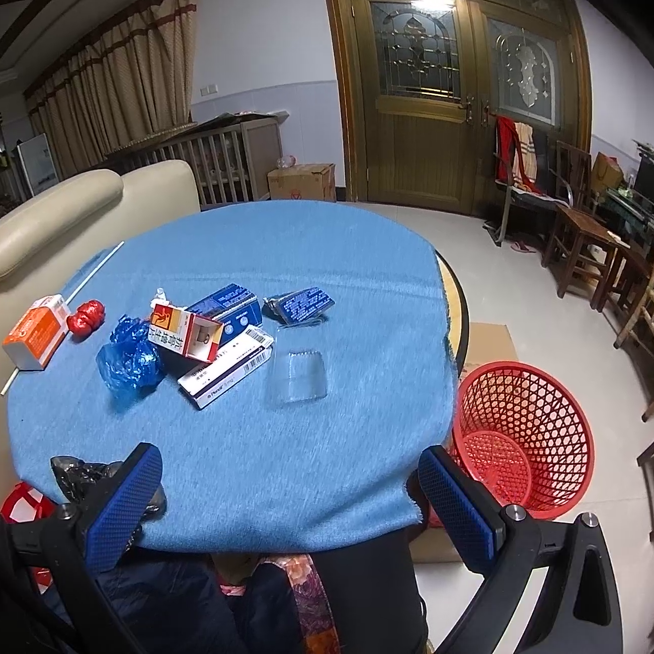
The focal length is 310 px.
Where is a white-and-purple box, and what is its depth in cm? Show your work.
Position in the image: (226, 373)
Opposite edges: (188, 396), (269, 335)
Size in the image = √((269 − 188)² + (396 − 335)²) = 101 px
Real size ≈ 11.8 cm
Distance from the camera = focal length × real size / size in the image = 310 × 11.8 / 101 = 36.2 cm
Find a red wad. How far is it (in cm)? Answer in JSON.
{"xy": [85, 316], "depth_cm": 44.1}
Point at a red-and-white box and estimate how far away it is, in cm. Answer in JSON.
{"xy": [184, 335], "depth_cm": 31.2}
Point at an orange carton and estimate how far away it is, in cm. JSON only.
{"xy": [35, 332], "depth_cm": 39.1}
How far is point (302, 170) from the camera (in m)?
2.090
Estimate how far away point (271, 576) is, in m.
0.234
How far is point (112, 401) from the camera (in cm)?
34.4
